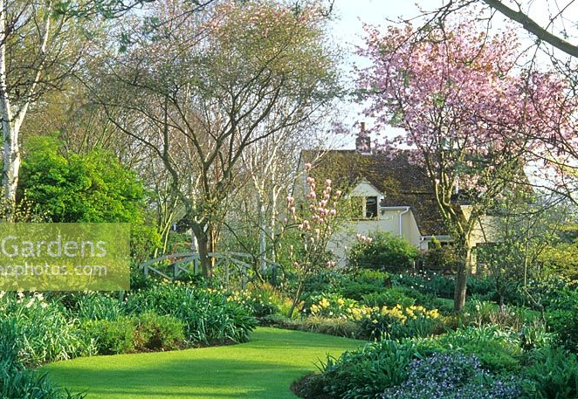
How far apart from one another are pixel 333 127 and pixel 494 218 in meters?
11.8

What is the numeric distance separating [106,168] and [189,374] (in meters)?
8.74

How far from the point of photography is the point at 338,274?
70.7 feet

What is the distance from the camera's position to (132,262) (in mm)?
17619

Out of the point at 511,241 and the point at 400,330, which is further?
the point at 511,241

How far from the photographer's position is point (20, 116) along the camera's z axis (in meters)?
16.3

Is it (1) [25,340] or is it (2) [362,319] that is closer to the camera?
(1) [25,340]

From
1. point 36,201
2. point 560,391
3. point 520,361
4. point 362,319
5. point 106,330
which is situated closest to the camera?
point 560,391

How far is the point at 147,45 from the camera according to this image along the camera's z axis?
53.0 ft

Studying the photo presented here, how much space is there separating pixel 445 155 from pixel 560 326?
755 centimetres

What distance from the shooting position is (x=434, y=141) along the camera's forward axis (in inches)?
588

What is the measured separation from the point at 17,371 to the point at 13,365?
620 millimetres

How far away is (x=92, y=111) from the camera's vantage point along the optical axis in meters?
20.4

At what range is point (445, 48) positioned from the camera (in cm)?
1584

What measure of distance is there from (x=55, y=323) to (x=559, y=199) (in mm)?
6635

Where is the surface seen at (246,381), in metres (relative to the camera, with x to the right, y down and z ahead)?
(-0.49, 2.08, 8.65)

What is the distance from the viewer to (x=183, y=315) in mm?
12010

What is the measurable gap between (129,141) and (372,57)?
11.8 m

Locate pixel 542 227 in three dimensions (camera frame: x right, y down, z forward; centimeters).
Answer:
(496, 55, 1489)

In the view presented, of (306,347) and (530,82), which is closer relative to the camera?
(306,347)

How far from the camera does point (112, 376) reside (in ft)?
28.2

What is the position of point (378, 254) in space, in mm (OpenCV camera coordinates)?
(3164, 1946, 26804)

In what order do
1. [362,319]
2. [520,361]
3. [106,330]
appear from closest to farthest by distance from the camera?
[520,361], [106,330], [362,319]
